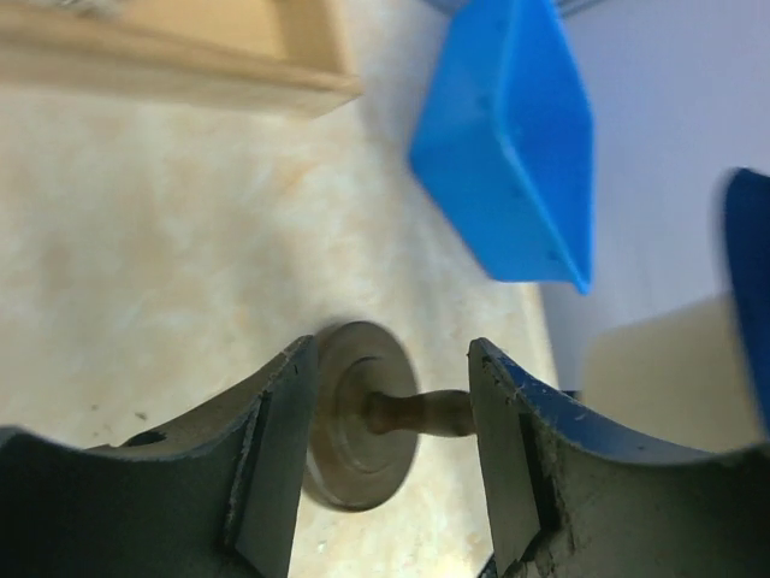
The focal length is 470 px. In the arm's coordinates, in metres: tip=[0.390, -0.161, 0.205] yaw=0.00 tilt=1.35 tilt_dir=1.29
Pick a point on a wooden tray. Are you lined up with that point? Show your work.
Wooden tray: pixel (181, 60)
Spot straight below the gripper: (141, 395)
Error right in the picture ~ -0.037 m (measured in the arm's xy plane; from this camera angle, the point appears right of the landing spot)
Error up in the picture ~ 0.174 m
Picture right, in the arm's axes = (cos(yaw), sin(yaw)) = (cos(0.00), sin(0.00)) = (1.000, 0.000)
Picture up, in the arm's axes = (-sin(yaw), cos(yaw)) = (0.000, 1.000)
Move = error right * picture right + error up * picture up = -0.037 * (1.000, 0.000) + 0.174 * (0.000, 1.000) = (-0.037, 0.174) m
New position = tip + move = (0.390, -0.161) + (-0.037, 0.174) = (0.353, 0.013) m
Length of the move = sqrt((-0.037)**2 + 0.174**2) = 0.178 m
Lined up (within 0.02 m)? 0.178 >= 0.02, so no
